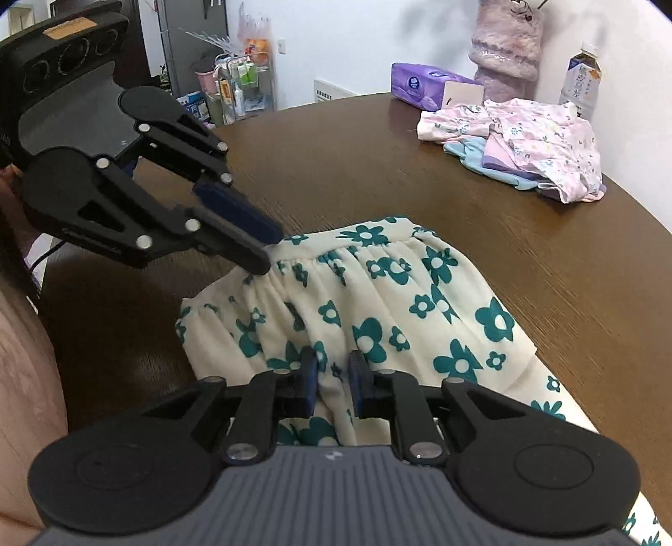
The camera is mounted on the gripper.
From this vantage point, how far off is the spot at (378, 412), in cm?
About 9.6 centimetres
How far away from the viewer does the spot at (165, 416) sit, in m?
About 0.070 metres
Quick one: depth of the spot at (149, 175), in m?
About 0.339 metres
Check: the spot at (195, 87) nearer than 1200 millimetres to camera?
No
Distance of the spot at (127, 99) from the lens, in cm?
About 14.3 centimetres
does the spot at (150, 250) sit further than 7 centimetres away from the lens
Yes
